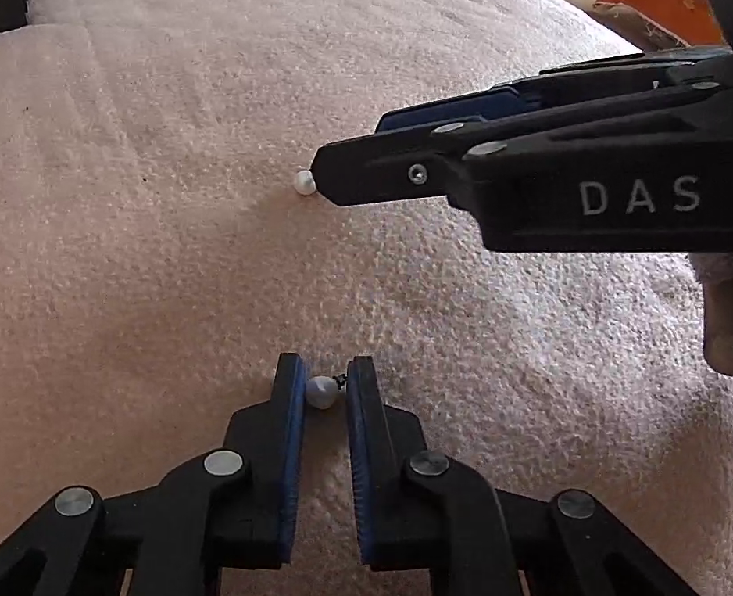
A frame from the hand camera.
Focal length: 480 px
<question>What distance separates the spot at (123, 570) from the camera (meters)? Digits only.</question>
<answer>0.066</answer>
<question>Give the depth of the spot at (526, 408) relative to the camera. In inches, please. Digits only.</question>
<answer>5.3</answer>
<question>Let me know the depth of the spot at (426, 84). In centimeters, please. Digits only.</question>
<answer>22.1</answer>
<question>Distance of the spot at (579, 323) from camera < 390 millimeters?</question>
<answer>Yes</answer>
